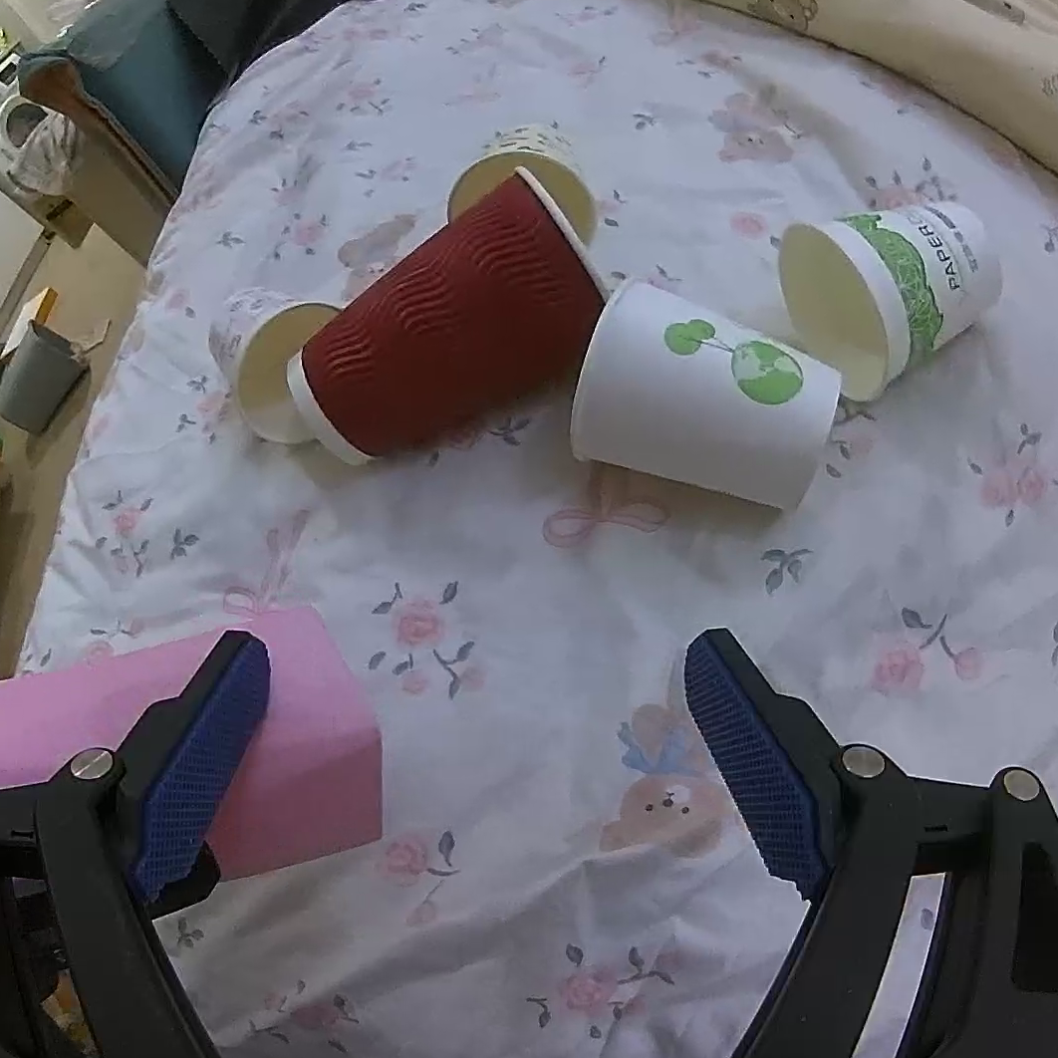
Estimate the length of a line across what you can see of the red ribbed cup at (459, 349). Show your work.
Actual span ~ 7.1 cm
Endpoints: (395, 266), (502, 405)
Apparent span = sqrt((502 - 395)**2 + (405 - 266)**2) = 175 px
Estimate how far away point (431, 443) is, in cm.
27.7
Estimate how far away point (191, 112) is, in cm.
50.7
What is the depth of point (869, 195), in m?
0.244
